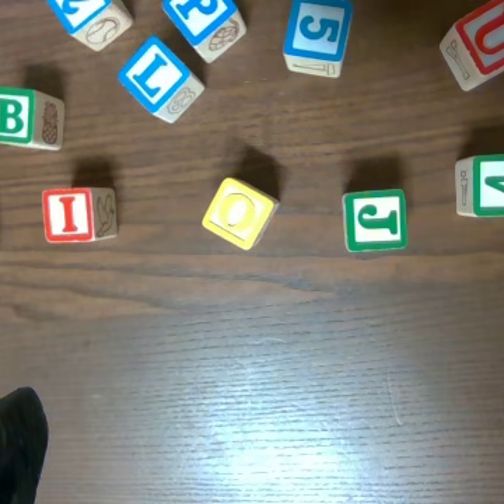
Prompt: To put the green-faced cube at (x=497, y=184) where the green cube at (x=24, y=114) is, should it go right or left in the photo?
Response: left

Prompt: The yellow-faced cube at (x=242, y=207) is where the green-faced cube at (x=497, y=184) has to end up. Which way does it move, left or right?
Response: left

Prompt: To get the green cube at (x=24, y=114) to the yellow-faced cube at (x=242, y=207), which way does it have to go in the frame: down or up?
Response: down

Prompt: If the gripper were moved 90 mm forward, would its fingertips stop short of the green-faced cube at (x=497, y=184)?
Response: yes

